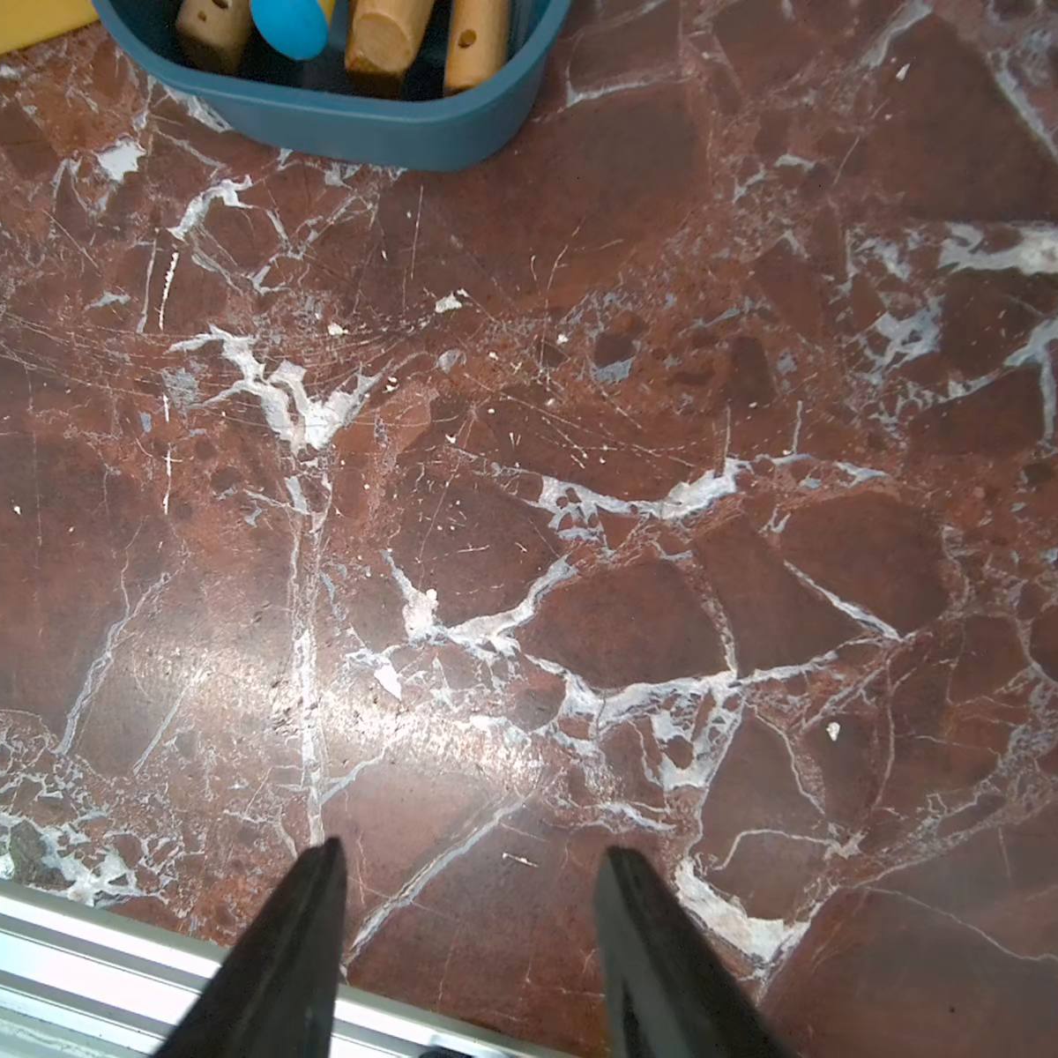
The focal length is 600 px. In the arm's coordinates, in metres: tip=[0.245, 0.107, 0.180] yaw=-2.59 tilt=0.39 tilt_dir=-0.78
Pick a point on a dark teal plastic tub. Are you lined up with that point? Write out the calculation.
Dark teal plastic tub: pixel (289, 104)
Spot straight below the gripper: (508, 615)
Offset right in the picture ≈ -0.070 m
Offset up in the picture ≈ 0.170 m
Picture right, in the arm's axes = (cos(yaw), sin(yaw)) = (cos(-2.59), sin(-2.59)) = (-0.852, -0.524)
Picture up, in the arm's axes = (-sin(yaw), cos(yaw)) = (0.524, -0.852)
Move = offset right · picture right + offset up · picture up = -0.070 · (-0.852, -0.524) + 0.170 · (0.524, -0.852) = (0.149, -0.108) m
Goal = tip + move = (0.245, 0.107) + (0.149, -0.108) = (0.394, -0.001) m
Length of the move = √(0.149² + (-0.108)²) = 0.184 m
Lined up (within 0.02 m)? 0.184 ≥ 0.02, so no
